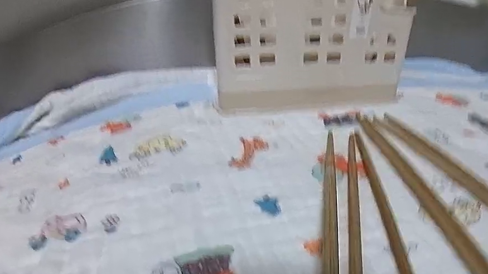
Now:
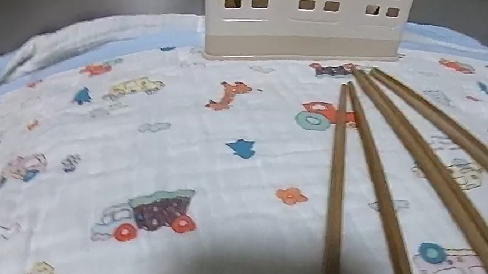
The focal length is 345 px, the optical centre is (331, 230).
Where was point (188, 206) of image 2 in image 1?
[229, 263]
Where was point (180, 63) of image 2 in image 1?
[197, 120]
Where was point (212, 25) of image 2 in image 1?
[224, 83]
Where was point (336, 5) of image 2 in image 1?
[338, 56]
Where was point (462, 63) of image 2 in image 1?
[457, 96]
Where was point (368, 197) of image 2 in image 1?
[383, 242]
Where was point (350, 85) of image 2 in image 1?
[357, 134]
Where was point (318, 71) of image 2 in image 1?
[326, 121]
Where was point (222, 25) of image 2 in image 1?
[233, 82]
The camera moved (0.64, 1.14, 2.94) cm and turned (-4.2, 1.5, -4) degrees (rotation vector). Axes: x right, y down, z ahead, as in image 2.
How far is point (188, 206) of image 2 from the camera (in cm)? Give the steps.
In image 1: (229, 263)
Lens distortion: too large to triangulate
Estimated depth: about 15.4 cm
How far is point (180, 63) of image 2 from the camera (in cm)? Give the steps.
In image 1: (197, 120)
Lens distortion: too large to triangulate
Estimated depth: about 24.9 cm
